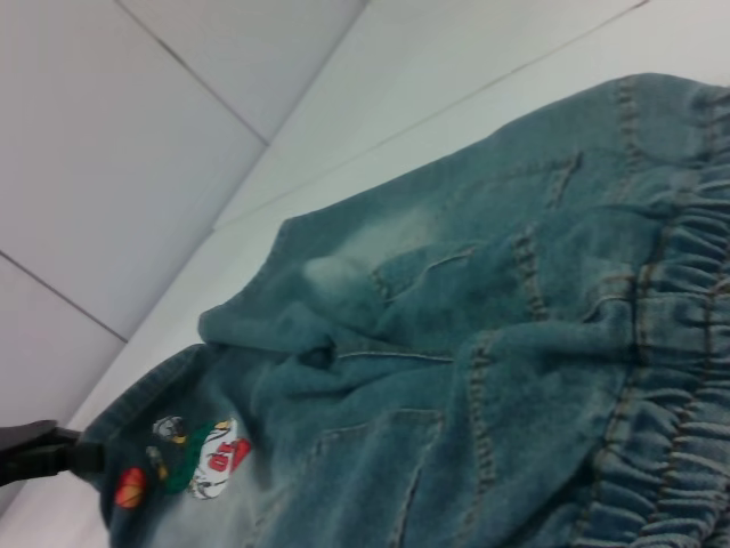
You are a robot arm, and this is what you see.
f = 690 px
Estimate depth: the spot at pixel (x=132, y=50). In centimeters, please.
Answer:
Around 100.3 centimeters.
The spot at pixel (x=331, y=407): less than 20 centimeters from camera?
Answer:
no
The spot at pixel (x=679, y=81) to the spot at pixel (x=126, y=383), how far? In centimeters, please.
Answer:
About 67.0 centimeters.
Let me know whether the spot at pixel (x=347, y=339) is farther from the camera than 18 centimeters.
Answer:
yes
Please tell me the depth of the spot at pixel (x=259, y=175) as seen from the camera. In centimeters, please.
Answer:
I'd say 102.9 centimeters.
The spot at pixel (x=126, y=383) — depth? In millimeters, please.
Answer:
The spot at pixel (x=126, y=383) sits about 801 millimeters away.
